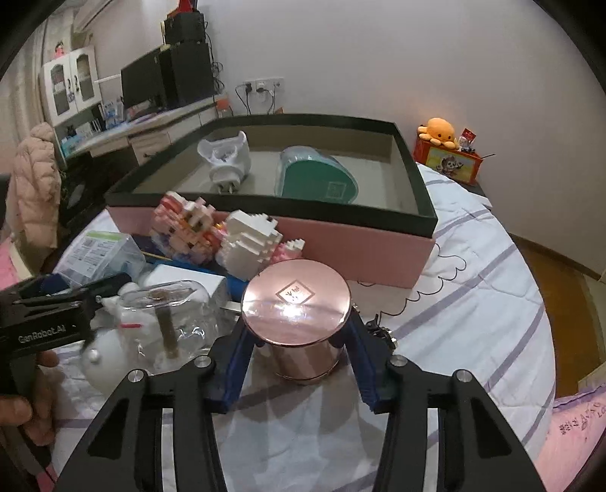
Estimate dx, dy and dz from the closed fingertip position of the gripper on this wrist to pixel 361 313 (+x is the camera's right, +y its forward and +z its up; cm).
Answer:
(3.8, 1.2, 0.3)

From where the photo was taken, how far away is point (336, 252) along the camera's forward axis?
0.145 meters

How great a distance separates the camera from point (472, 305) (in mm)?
135

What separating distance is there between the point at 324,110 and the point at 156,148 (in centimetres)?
88.8

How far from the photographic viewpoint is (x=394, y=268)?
0.464ft

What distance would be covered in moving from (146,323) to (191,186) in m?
0.217

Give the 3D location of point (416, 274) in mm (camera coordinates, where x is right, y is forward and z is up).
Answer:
(78, 141, -10)

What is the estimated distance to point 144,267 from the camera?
166 millimetres

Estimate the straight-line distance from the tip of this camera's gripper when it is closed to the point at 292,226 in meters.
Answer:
0.057

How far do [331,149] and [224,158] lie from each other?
159mm

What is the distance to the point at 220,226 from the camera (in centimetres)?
13.5

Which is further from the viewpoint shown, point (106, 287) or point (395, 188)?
point (395, 188)

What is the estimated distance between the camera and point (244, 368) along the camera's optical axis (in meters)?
0.088

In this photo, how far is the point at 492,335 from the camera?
0.115 meters

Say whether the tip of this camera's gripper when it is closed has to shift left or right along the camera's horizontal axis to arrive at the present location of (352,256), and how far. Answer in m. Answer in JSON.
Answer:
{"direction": "right", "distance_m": 0.032}

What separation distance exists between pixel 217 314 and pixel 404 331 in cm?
10.9

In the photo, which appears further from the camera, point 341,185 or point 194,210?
point 341,185

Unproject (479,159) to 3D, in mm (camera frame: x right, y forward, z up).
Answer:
(855, 782, 475)

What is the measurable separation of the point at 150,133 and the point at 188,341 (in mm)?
1159

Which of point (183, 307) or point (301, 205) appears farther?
point (301, 205)

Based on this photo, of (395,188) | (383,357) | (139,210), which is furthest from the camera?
(395,188)

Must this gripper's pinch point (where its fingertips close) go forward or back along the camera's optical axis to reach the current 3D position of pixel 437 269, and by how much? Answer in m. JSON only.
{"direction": "forward", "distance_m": 0.031}

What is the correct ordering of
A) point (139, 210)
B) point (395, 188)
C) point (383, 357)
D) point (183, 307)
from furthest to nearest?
1. point (395, 188)
2. point (139, 210)
3. point (183, 307)
4. point (383, 357)

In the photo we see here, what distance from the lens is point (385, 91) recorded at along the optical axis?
901 millimetres

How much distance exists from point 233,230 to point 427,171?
11.24 inches

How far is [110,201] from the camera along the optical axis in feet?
0.547

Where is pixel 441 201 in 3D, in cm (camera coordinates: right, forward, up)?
(16.0, 22.2, 6.6)
